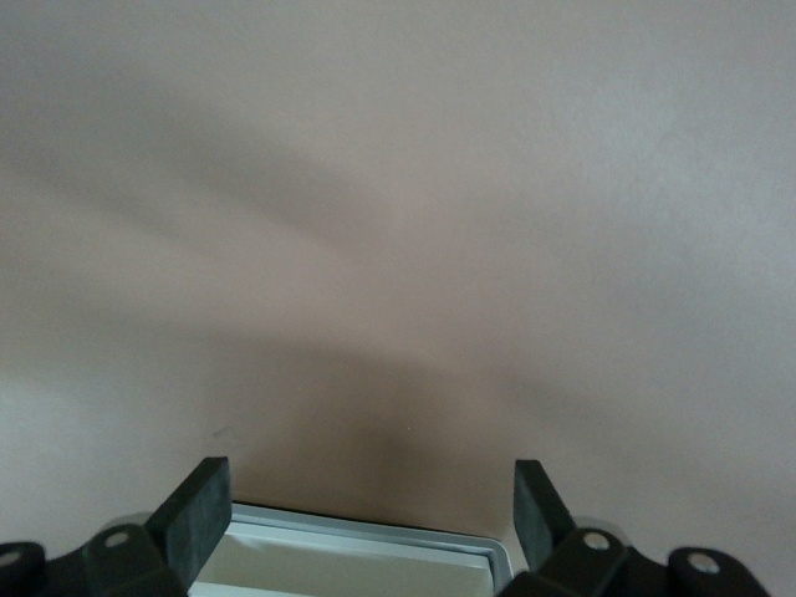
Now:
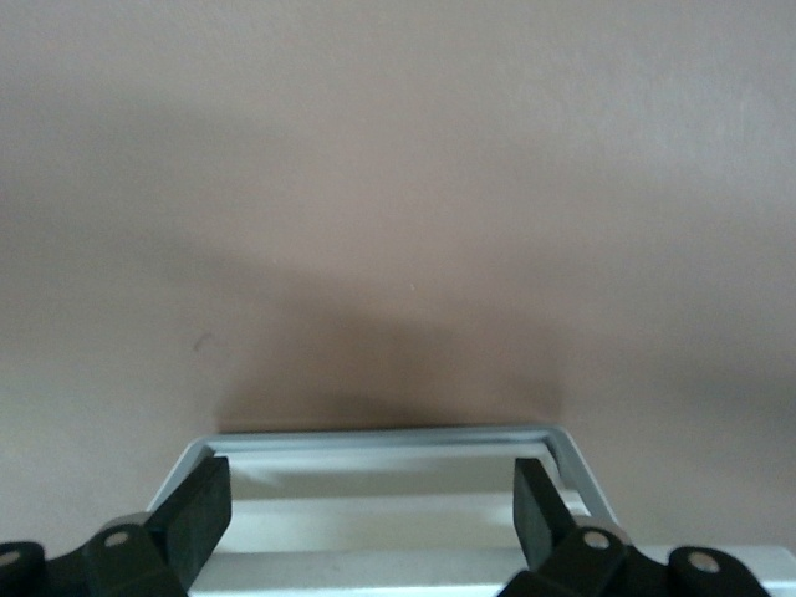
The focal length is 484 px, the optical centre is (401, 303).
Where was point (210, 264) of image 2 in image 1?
[244, 379]
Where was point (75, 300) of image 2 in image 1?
[118, 380]
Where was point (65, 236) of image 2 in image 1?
[122, 333]
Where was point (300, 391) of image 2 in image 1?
[296, 480]
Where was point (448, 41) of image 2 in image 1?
[485, 268]
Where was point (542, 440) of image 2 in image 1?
[486, 555]
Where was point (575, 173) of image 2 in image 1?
[560, 378]
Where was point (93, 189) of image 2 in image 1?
[156, 305]
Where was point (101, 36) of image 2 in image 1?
[193, 199]
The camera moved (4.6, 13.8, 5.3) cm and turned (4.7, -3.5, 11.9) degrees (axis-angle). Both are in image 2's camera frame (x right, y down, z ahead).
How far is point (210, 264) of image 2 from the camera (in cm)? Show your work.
Match in image 1: (244, 379)
Lens distortion: small
Without the rotation = (244, 379) rotated by (-4.7, 3.5, -11.9) degrees = (296, 446)
Disparity in y = 446 - 264 = 182 px
Pixels from centre = 446 - 303 = 143 px
Depth = (focal length * move down - pixels from centre * move ahead) / disparity = (484 * 13.8 - 143 * 5.3) / 182 = (6679.2 - 757.9) / 182 = 5921.3 / 182 = 32.5 cm
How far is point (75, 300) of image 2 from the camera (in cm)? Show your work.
Match in image 1: (118, 380)
Lens distortion: small
Without the rotation = (118, 380) rotated by (-4.7, 3.5, -11.9) degrees = (176, 471)
Disparity in y = 471 - 300 = 171 px
Pixels from centre = 471 - 303 = 168 px
Depth = (focal length * move down - pixels from centre * move ahead) / disparity = (484 * 13.8 - 168 * 5.3) / 171 = (6679.2 - 890.4) / 171 = 5788.8 / 171 = 33.9 cm
